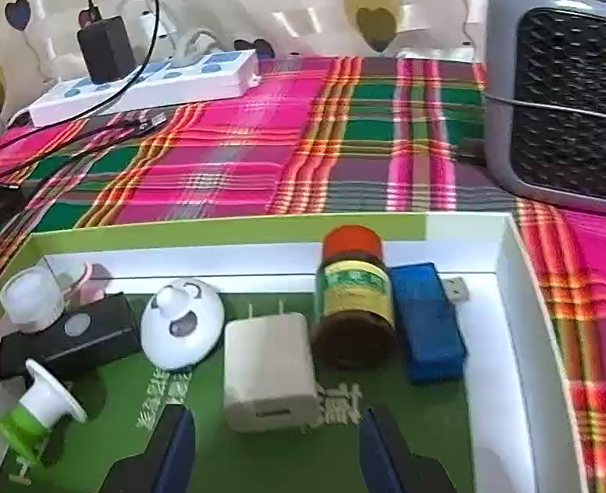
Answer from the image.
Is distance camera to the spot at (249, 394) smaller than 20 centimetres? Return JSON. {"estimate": true}
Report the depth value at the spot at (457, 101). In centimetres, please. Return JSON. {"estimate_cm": 37.3}
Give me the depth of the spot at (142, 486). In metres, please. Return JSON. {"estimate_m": 0.078}
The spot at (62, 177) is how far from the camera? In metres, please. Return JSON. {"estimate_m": 0.353}
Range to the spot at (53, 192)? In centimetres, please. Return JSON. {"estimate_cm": 33.3}
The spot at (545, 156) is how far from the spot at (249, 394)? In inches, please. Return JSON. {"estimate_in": 7.5}
